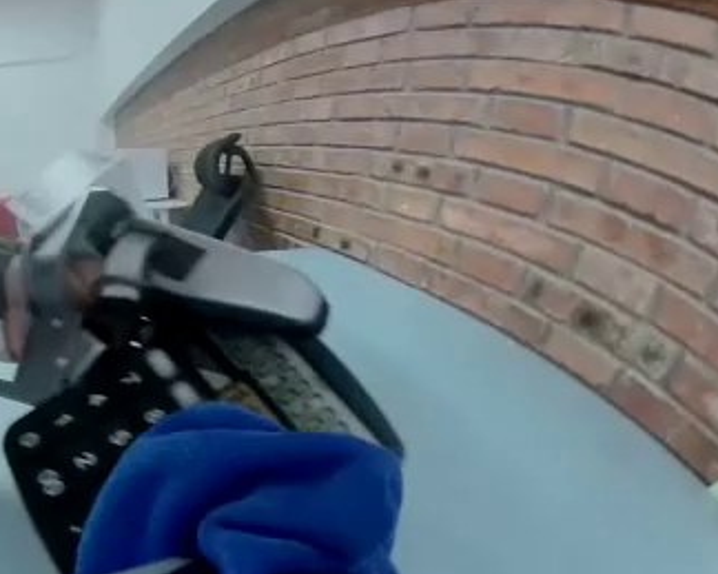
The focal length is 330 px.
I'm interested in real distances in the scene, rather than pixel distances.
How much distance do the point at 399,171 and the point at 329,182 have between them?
210mm

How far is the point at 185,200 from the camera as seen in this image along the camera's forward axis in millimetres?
1580

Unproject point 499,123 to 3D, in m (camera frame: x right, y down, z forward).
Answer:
(0.230, -0.264, 0.561)

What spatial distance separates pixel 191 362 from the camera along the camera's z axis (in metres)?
0.151

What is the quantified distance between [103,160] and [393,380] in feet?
1.151

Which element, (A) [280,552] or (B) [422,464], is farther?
(B) [422,464]

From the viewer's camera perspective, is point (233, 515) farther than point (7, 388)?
No

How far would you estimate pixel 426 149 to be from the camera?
0.662 m

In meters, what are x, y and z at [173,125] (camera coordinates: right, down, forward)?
(-0.881, -0.907, 1.604)

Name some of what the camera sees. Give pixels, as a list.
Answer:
- cloth [244, 493]

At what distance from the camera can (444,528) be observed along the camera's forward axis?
0.721 ft

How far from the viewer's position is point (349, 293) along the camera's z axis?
61.9cm

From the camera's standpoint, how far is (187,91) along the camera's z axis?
4.690 ft

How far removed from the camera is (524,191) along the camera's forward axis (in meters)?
0.547

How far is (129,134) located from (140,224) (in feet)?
10.025

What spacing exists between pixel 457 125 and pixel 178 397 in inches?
25.05

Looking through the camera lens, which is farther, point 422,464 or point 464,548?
point 422,464

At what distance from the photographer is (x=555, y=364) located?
0.519m
